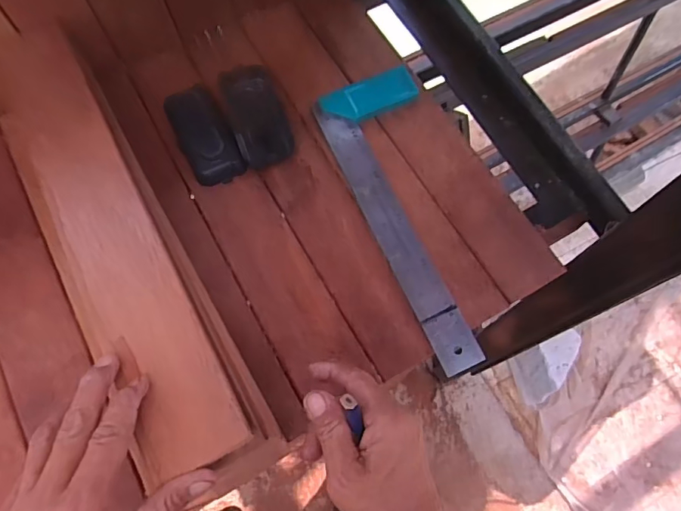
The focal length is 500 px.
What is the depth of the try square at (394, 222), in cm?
47.0
